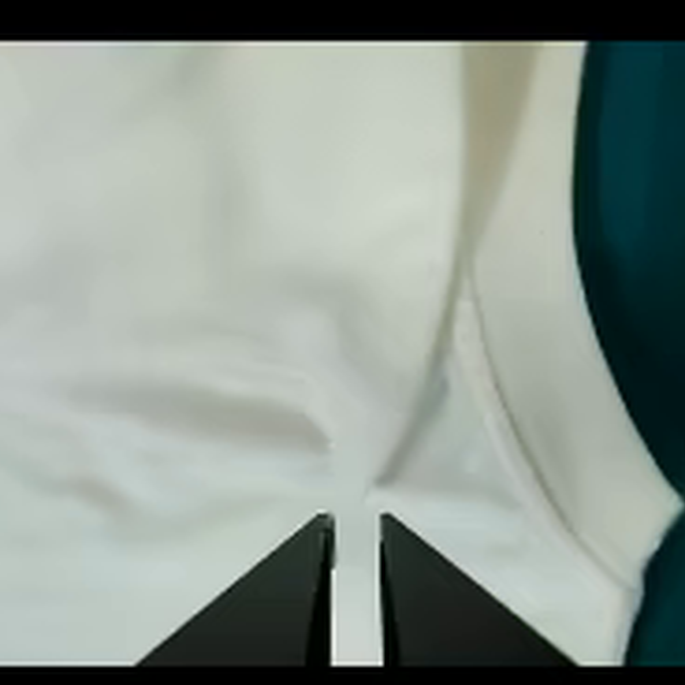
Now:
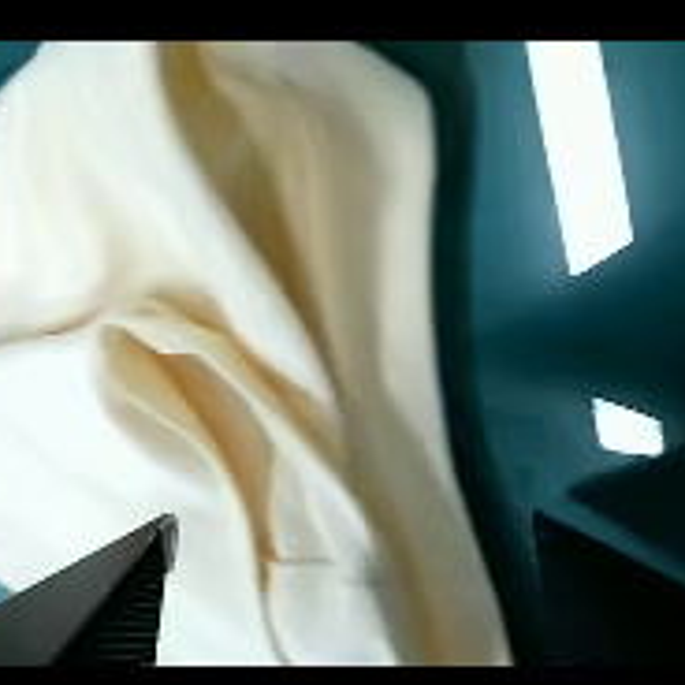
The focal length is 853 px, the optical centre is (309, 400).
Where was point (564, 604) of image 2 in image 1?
on the gripper
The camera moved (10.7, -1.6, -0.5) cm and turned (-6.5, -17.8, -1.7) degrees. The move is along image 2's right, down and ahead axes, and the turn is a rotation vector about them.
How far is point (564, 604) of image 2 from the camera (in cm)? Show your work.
Same point in image 1: it moves with the camera, so can't triangulate
Depth: about 17.3 cm
